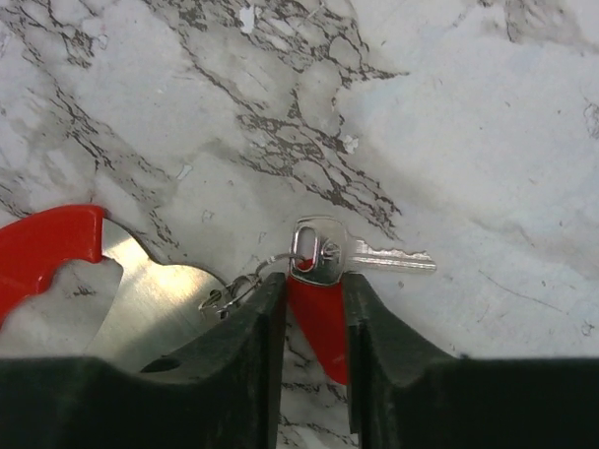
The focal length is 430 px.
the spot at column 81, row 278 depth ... 16 cm.
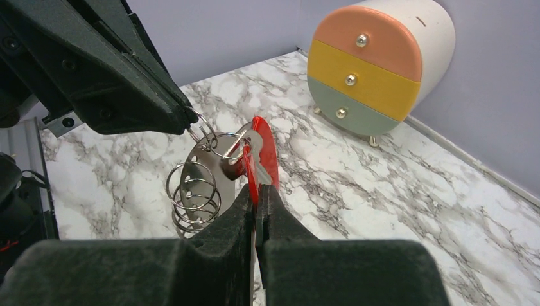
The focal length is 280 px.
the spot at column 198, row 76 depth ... 79 cm.
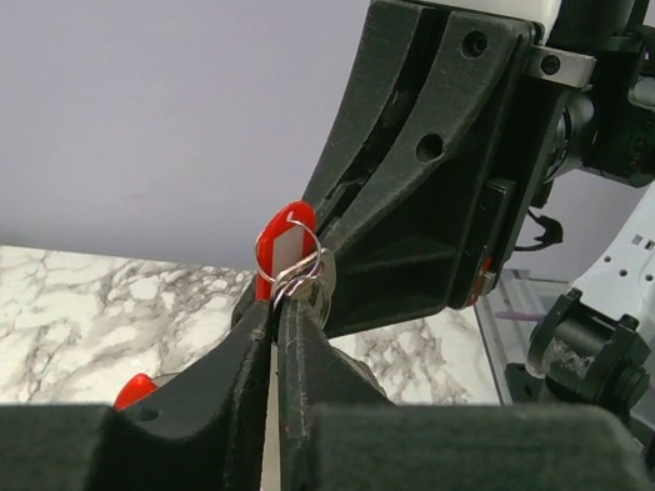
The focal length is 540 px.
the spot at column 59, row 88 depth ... 72 cm.
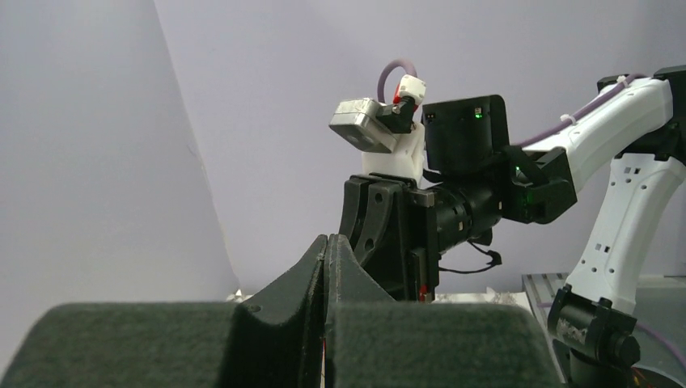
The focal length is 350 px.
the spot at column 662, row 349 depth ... 52 cm.
